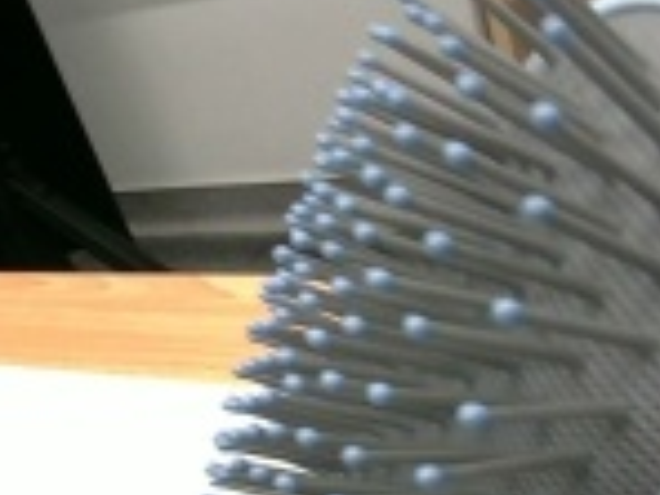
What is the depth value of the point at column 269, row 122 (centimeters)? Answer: 159.4
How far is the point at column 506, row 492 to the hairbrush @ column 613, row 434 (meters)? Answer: 0.010
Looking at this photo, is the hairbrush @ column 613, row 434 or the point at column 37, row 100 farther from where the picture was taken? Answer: point at column 37, row 100
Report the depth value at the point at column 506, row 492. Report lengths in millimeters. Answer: 77
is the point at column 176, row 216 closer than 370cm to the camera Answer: yes
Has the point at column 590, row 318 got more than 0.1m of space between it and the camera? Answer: no
